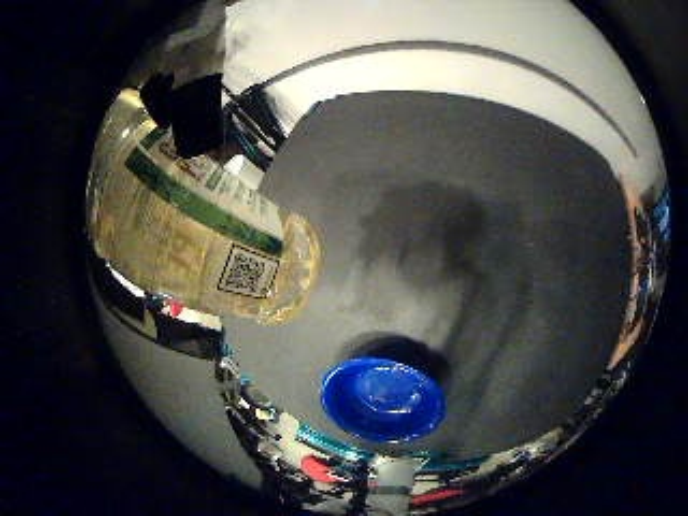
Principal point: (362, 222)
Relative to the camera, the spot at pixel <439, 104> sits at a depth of 39.8cm.
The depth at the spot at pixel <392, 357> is 21.3cm.
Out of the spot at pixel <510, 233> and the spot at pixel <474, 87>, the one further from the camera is the spot at pixel <474, 87>.
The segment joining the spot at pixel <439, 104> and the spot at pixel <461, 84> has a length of 9.5cm.
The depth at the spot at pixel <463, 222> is 27.4cm.
